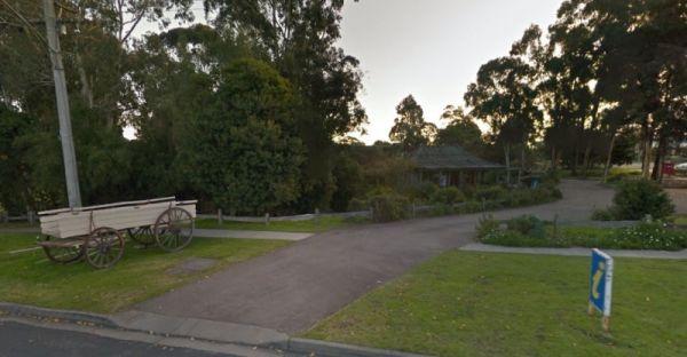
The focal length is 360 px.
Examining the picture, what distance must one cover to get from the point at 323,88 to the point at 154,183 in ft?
30.1

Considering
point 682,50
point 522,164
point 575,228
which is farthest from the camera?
point 522,164

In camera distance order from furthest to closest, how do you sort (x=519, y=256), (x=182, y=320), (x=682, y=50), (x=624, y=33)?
1. (x=624, y=33)
2. (x=682, y=50)
3. (x=519, y=256)
4. (x=182, y=320)

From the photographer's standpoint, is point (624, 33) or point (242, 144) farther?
point (624, 33)

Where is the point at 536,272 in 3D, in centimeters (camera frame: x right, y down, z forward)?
(385, 189, 716)

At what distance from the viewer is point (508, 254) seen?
29.1ft

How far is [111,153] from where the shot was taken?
558 inches

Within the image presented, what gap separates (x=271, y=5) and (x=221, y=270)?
16.6 meters

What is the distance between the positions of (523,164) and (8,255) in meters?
38.7

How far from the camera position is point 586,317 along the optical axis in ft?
16.1

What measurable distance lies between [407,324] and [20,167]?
21.1 metres

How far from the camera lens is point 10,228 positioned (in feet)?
52.9

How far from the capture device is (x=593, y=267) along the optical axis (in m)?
4.88

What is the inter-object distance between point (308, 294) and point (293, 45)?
16387 mm

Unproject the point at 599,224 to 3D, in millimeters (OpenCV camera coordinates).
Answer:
(8591, 1557, 12039)

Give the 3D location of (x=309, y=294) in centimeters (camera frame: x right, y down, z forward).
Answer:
(-59, 202, 623)

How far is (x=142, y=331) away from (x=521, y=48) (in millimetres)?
34701

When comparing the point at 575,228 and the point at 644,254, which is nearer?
the point at 644,254

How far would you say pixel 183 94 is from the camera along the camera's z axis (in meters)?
14.3

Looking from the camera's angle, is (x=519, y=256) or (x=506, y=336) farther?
(x=519, y=256)

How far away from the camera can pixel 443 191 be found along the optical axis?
17.3 meters

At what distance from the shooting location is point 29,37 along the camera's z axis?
1459 cm

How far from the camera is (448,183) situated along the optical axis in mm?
31859
